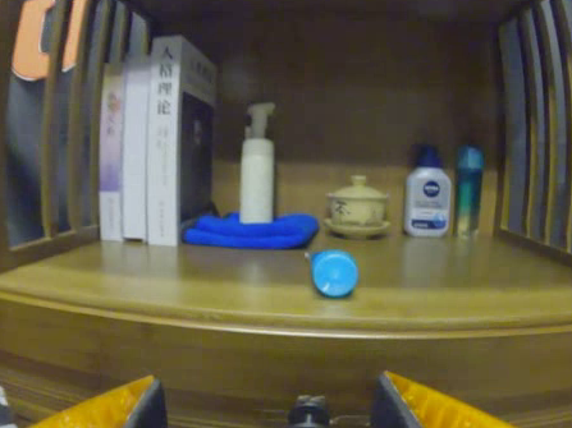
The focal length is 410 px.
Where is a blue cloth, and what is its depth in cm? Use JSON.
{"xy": [227, 233], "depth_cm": 46.1}
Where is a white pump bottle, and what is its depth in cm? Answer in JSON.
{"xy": [255, 147], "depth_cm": 53.5}
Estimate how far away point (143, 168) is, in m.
0.447
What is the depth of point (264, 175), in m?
0.538
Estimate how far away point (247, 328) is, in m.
0.238
